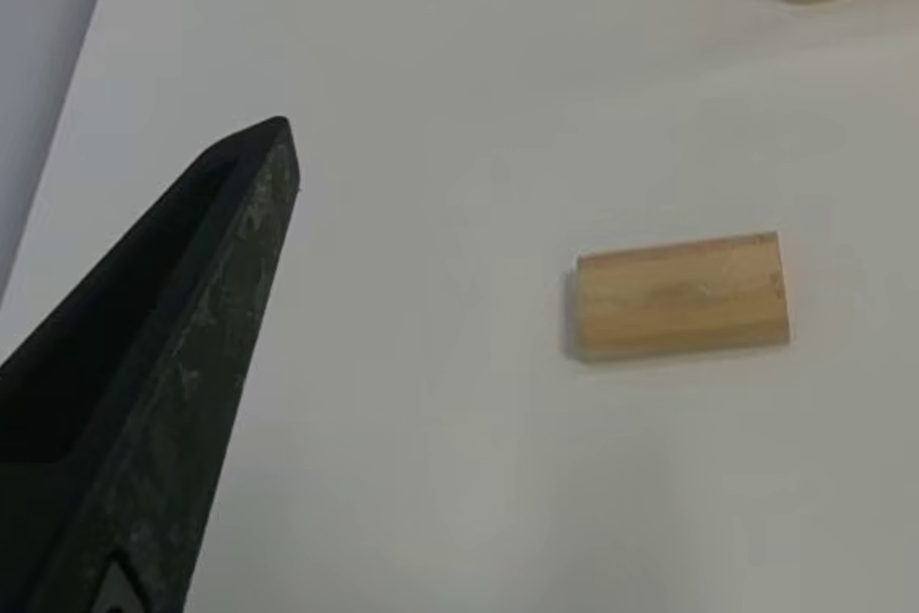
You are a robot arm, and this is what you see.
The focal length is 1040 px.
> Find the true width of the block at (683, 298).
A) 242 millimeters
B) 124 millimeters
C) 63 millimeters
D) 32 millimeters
D)
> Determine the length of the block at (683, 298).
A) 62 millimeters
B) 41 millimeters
A)
